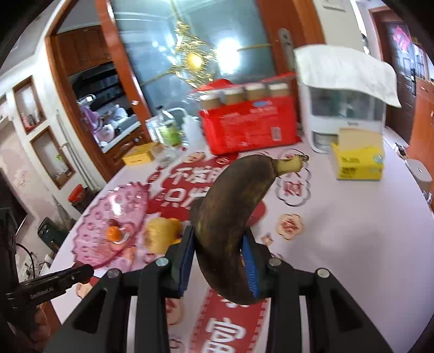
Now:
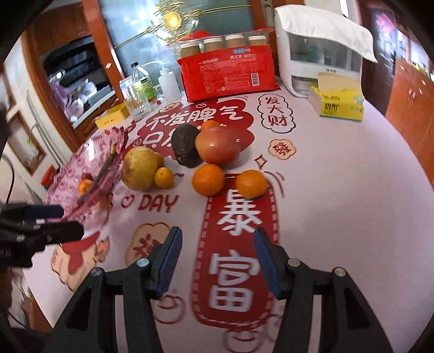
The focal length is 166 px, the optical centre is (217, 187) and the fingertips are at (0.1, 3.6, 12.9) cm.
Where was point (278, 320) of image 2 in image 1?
out of view
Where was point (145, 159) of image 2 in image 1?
[164, 234]
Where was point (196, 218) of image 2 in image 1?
[203, 288]
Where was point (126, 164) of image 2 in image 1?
[147, 234]
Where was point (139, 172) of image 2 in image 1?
[158, 244]
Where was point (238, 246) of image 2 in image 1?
[231, 315]
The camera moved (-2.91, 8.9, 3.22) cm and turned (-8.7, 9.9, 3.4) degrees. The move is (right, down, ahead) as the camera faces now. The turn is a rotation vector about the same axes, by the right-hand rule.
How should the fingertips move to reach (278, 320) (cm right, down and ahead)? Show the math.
In image 1: out of view, so can't triangulate
Depth ~ 12.2 cm
Right of the camera ~ 6.3 cm
Down from the camera ~ 13.8 cm
Offset = (right, down, depth) - fingertips = (6.3, 13.8, 12.2) - (0.1, 3.6, 12.9) = (6.2, 10.2, -0.7) cm
Between the fingers? no
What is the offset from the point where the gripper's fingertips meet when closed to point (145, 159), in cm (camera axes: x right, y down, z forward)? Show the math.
In image 1: (164, 234)
Lens distortion: too large to triangulate
Depth ~ 22.8 cm
Right of the camera ~ -10.7 cm
Down from the camera ~ -4.0 cm
Offset = (right, down, depth) - fingertips = (-10.7, -4.0, 22.8) - (0.1, 3.6, 12.9) = (-10.8, -7.6, 9.9) cm
Between the fingers? no
